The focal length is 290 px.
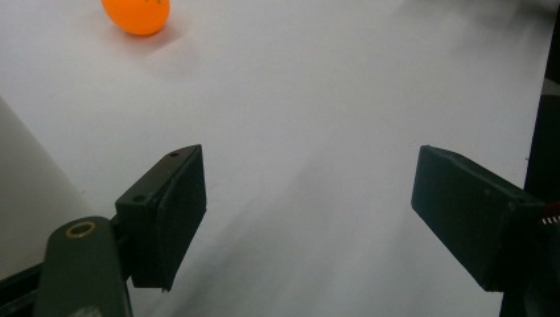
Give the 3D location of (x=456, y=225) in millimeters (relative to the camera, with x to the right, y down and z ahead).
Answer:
(50, 19, 81)

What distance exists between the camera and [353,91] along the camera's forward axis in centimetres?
19.5

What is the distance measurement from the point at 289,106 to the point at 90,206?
119mm

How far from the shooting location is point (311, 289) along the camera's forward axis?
12.5 cm

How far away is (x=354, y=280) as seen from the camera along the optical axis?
0.425ft

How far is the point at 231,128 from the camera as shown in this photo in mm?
164

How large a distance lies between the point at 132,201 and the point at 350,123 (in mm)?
142

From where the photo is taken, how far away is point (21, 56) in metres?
0.17

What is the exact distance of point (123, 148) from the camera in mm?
148

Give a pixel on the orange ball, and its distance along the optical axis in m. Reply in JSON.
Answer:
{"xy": [136, 15], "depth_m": 0.172}

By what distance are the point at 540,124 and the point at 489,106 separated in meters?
0.04

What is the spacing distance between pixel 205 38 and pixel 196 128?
8.0 centimetres

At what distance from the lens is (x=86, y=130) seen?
15.1 centimetres

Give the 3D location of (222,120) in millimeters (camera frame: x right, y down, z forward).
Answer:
(-33, -22, 166)

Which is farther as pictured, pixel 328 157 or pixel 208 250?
pixel 328 157

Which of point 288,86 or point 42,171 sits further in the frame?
point 288,86

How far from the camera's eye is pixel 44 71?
168 millimetres

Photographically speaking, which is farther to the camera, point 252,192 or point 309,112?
point 309,112
